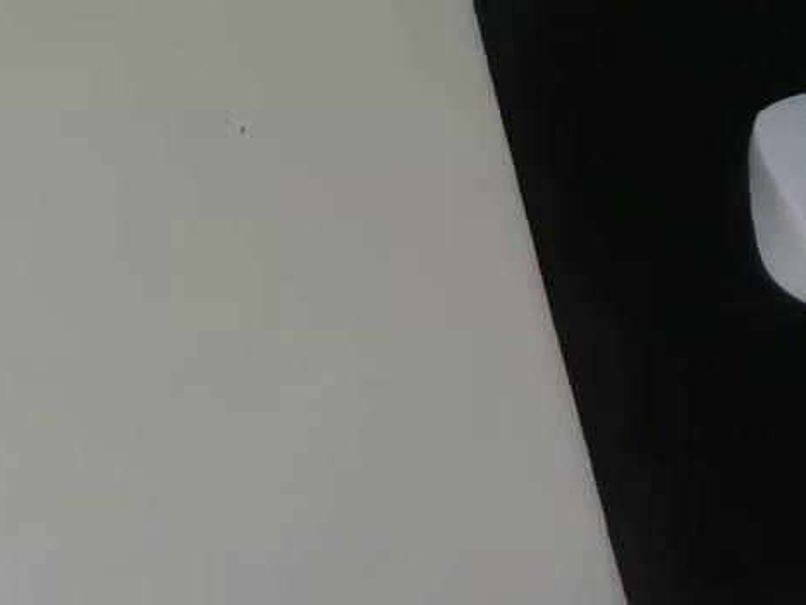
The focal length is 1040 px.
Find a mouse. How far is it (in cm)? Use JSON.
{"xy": [796, 189], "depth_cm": 41.1}
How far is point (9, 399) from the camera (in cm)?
39.8
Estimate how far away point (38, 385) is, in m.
0.401
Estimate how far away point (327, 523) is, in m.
0.393
